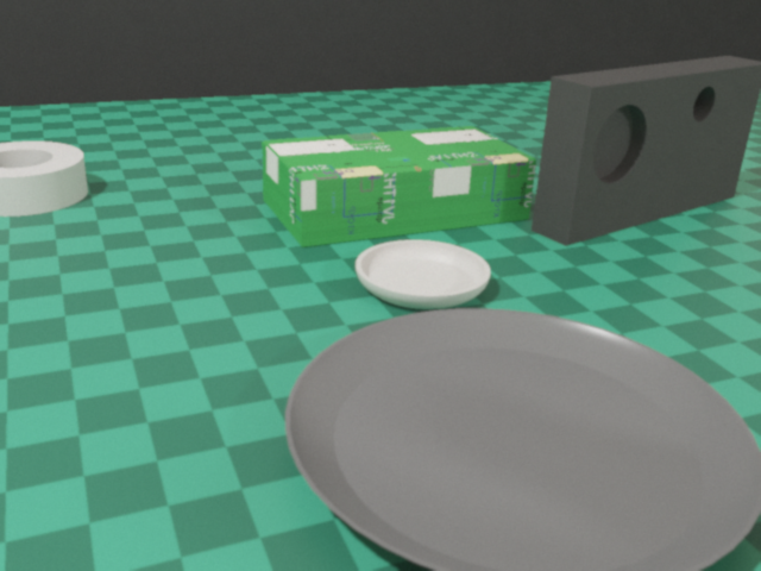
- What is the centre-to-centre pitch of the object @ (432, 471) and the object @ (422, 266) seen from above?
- Around 0.107 m
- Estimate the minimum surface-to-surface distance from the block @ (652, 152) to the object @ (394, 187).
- Around 0.010 m
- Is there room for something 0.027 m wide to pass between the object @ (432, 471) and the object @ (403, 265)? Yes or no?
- No
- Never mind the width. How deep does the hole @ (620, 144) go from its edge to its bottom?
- Around 0.008 m
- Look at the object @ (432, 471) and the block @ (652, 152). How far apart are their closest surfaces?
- Around 0.096 m
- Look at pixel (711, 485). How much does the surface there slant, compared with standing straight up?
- Around 61 deg
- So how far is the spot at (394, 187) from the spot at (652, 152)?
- Around 0.127 m
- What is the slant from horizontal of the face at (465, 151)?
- Around 0 deg
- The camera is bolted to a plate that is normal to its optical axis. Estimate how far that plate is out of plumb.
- Around 26 deg
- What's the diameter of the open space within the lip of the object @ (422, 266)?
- Around 0.050 m
